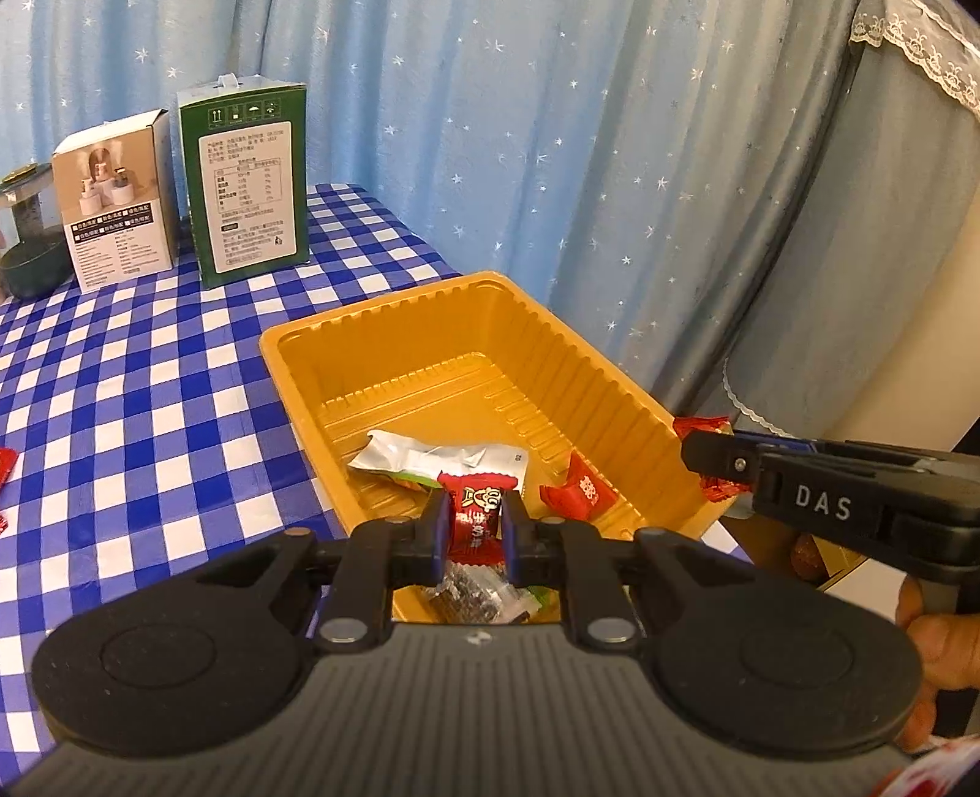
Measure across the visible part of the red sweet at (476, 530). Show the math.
Physical size ≈ 3.1 cm
Edge pixels: (476, 564), (477, 474)
Size in pixels = √((477 - 476)² + (564 - 474)²) = 90 px
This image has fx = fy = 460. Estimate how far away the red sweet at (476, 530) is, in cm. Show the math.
Distance from the camera = focal length × physical size / size in pixels = 460 × 3.1 / 90 = 15.8 cm
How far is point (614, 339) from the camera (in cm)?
111.5
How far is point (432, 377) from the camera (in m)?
0.375
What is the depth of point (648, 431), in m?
0.292
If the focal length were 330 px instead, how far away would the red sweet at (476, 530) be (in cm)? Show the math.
Distance from the camera = focal length × physical size / size in pixels = 330 × 3.1 / 90 = 11.4 cm
